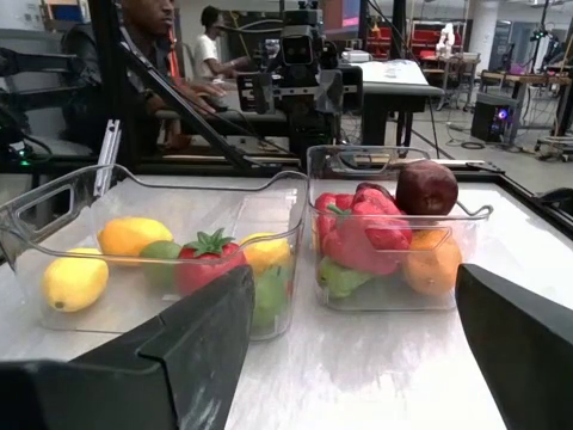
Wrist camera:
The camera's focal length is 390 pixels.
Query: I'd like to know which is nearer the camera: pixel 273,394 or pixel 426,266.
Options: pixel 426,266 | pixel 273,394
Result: pixel 273,394
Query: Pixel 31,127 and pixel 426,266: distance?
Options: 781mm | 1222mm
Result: 781mm
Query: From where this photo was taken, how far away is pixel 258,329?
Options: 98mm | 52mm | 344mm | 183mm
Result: 344mm
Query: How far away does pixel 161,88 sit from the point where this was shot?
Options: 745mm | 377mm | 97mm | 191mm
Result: 745mm
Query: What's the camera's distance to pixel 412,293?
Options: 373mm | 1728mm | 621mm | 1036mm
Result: 373mm
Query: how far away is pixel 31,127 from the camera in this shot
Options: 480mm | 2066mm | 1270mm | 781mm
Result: 781mm
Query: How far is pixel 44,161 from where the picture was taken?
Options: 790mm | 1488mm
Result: 790mm
